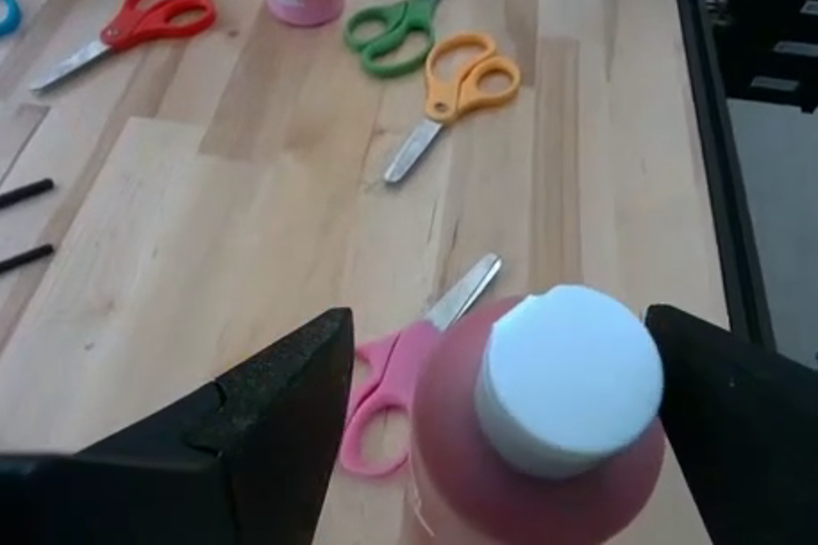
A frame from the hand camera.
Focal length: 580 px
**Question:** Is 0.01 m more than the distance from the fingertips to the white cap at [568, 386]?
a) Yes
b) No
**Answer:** b) No

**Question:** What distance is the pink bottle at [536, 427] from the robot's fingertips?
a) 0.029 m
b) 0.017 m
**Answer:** a) 0.029 m

